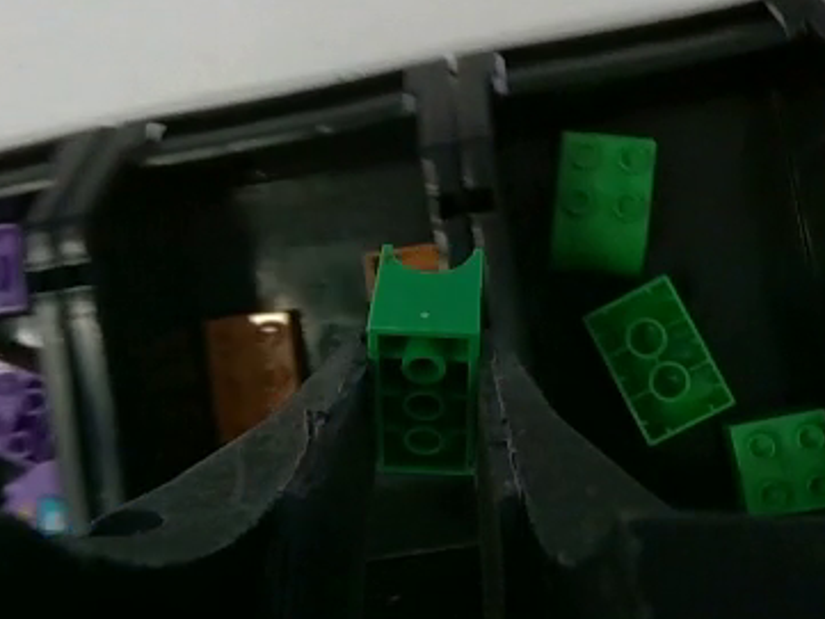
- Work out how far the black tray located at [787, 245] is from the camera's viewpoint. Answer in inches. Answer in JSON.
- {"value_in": 12.3}
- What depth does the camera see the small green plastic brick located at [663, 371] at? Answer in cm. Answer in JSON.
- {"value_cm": 29.7}
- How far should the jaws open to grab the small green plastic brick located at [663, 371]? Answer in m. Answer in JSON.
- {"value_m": 0.032}
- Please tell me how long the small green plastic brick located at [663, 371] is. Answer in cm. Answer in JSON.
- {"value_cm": 4.7}
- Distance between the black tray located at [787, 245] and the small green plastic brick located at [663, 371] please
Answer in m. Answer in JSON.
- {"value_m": 0.064}
